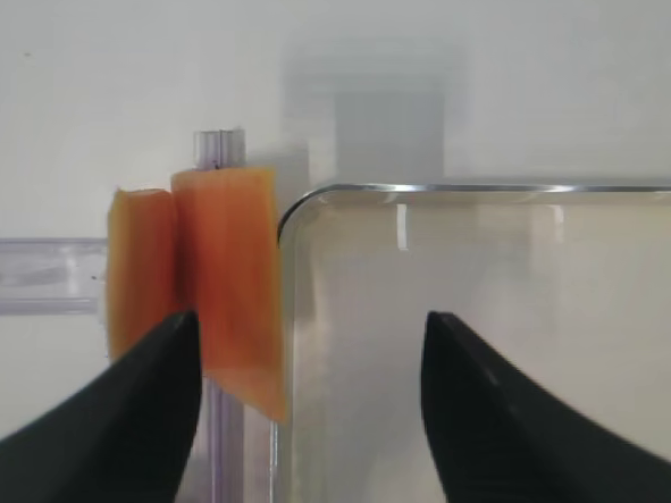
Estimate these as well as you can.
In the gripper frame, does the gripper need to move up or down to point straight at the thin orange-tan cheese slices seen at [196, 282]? Down.
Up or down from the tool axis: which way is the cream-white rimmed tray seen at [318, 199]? Down.
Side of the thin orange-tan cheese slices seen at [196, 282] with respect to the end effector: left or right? Left.
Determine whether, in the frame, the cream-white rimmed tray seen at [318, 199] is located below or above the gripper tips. Above.
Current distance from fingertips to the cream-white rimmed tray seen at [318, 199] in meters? 0.143 meters.
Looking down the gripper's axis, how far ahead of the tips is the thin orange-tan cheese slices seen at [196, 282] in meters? 0.090 meters.
